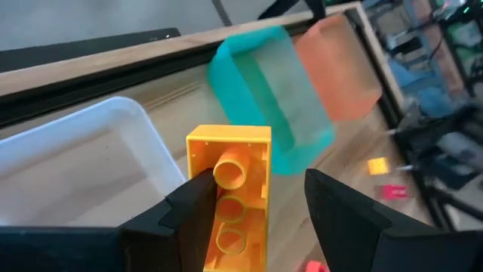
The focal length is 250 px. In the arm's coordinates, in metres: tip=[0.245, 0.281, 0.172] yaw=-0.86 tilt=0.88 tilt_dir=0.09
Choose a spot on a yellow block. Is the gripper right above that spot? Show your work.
Yellow block: pixel (229, 188)
Going straight down, the gripper lands at: (150, 204)
Gap right in the picture ≈ -0.020 m (measured in the arm's xy plane; from this camera angle, the point appears right of the landing spot)
Gap up in the picture ≈ -0.005 m (measured in the arm's xy plane; from this camera angle, the point appears above the landing spot)
Picture right, in the arm's axes = (cos(yaw), sin(yaw)) = (cos(-0.86), sin(-0.86)) = (0.652, -0.758)
Picture up, in the arm's axes = (-sin(yaw), cos(yaw)) = (0.758, 0.652)
Move = gap right × picture right + gap up × picture up = -0.020 × (0.652, -0.758) + (-0.005) × (0.758, 0.652) = (-0.017, 0.012) m
Goal = tip + move = (0.245, 0.281) + (-0.017, 0.012) = (0.228, 0.293) m
Distance to move = √((-0.017)² + 0.012²) = 0.021 m
Lined up (within 0.02 m)? 0.021 ≥ 0.02, so no
